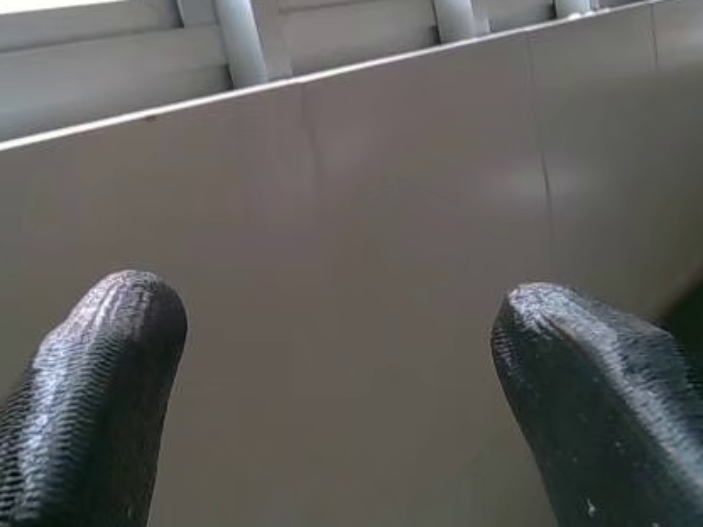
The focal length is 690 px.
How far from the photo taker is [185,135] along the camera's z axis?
0.270m

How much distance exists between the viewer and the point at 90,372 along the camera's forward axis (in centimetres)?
7.2

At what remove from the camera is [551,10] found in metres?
0.630

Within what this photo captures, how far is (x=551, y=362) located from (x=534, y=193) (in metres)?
0.386

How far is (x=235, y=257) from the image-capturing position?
291 mm

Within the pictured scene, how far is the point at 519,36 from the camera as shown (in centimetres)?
43.8

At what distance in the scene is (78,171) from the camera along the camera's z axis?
24.0cm

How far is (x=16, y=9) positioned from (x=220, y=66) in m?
0.113

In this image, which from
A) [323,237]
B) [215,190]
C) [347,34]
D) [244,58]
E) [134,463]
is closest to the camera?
[134,463]

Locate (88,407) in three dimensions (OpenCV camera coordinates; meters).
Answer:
(-0.026, 0.014, 0.067)

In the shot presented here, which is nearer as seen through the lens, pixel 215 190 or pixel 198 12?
pixel 215 190

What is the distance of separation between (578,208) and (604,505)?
45.0 centimetres

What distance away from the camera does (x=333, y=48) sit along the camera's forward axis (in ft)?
1.466

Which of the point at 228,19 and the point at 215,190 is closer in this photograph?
the point at 215,190

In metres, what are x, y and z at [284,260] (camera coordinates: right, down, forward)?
(-0.031, -0.001, 0.310)

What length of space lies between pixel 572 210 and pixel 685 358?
0.437 m

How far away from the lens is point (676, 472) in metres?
0.064

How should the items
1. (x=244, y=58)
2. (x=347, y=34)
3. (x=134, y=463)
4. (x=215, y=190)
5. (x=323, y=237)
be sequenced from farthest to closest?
1. (x=347, y=34)
2. (x=244, y=58)
3. (x=323, y=237)
4. (x=215, y=190)
5. (x=134, y=463)

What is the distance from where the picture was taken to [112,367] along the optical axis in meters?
0.075

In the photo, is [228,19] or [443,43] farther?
[443,43]

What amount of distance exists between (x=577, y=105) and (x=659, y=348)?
451 mm

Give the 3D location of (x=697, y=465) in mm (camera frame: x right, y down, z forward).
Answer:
(30, 18, 63)

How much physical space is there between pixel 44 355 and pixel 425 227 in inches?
12.40
